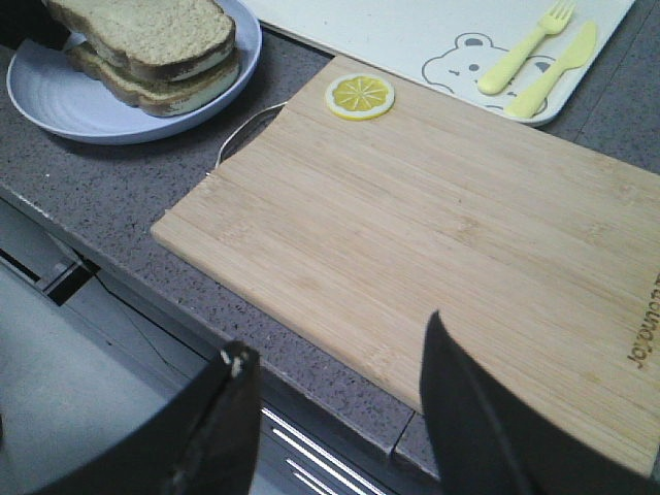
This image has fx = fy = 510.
Prompt: The spot at x=603, y=381 closer than the spot at x=527, y=174? Answer yes or no.
Response: yes

Prompt: how far away is the spot at x=596, y=230 from the spot at x=527, y=174
[millimeters] Number only.
Response: 62

Prompt: Q: distance between the spot at x=603, y=381 and the spot at x=25, y=108? [millimeters] Number only.
Response: 467

Prompt: From this vantage point, how far off is the spot at x=596, y=230? [millimeters] Number only.
Response: 342

